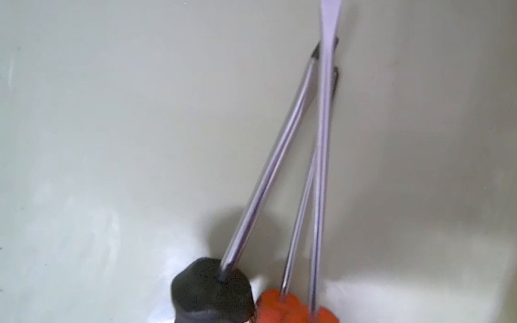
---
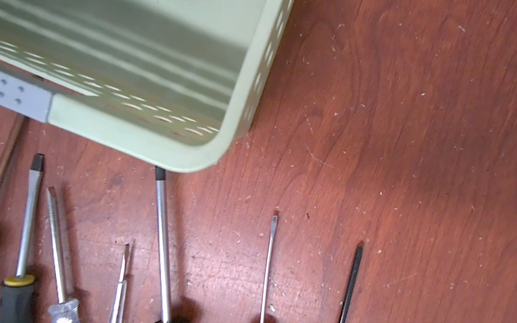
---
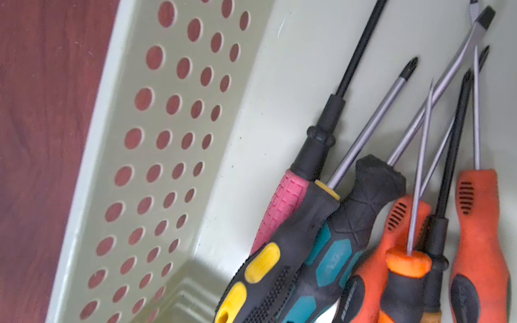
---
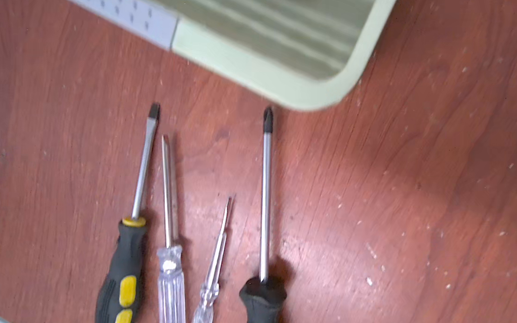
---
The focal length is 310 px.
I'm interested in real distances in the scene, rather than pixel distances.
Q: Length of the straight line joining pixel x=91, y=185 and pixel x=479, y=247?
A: I'd say 25.8 centimetres.
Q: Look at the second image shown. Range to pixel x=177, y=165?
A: 11.9 centimetres.
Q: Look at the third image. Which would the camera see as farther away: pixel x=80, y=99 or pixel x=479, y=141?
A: Pixel x=80, y=99 is more distant.
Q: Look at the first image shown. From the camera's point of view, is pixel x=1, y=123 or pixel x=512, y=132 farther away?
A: Pixel x=1, y=123, I'd say.
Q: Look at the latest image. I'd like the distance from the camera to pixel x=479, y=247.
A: Somewhere near 15.9 centimetres.
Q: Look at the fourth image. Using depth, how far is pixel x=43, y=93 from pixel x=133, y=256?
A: Somewhere around 12.3 centimetres.
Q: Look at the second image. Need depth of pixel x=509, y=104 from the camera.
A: Roughly 17.5 centimetres.
